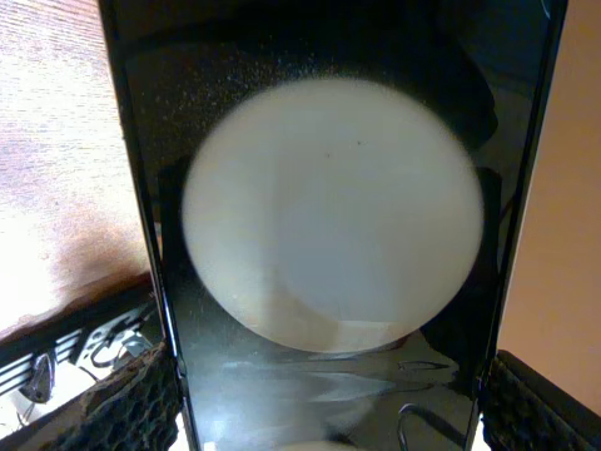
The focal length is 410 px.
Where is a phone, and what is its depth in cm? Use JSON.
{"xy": [331, 119], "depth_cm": 7.0}
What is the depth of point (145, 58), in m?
0.066
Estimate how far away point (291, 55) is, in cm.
6.6
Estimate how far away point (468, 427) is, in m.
0.100
